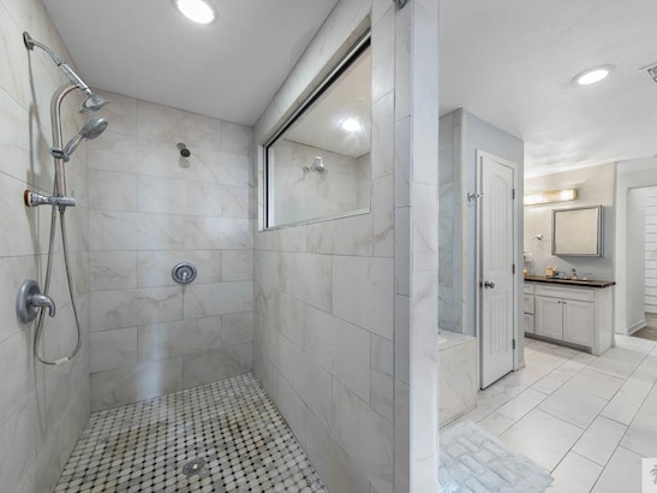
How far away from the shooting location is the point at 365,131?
1.21 metres

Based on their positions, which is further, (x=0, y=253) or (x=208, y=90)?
(x=208, y=90)

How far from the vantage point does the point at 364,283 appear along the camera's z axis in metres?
1.09

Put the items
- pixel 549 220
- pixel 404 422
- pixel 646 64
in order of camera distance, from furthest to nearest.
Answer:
pixel 549 220, pixel 646 64, pixel 404 422

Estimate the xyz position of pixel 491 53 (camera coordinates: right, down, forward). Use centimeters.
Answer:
(98, -115, 149)

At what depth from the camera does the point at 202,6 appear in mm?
1327

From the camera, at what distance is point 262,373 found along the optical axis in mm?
2392

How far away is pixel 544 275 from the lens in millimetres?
3826

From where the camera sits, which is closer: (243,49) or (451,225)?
(243,49)

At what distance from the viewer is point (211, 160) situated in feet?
8.05

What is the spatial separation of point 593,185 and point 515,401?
3.21 metres

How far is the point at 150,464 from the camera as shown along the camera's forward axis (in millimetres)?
1609

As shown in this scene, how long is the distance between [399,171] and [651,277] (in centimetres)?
718

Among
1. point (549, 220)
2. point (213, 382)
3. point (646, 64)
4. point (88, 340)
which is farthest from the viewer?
point (549, 220)

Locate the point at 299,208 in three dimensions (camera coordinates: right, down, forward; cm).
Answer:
(-19, -27, 187)

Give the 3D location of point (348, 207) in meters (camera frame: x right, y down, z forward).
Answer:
(0.11, -0.19, 1.29)

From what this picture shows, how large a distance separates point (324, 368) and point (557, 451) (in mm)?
1590

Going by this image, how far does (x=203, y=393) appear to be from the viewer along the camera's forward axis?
91.8 inches

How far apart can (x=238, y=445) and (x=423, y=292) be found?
5.38 feet

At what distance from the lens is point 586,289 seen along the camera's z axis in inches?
116

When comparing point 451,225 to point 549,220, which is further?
point 549,220

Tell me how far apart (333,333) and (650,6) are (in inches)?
84.6

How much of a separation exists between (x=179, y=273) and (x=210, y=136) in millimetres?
1232
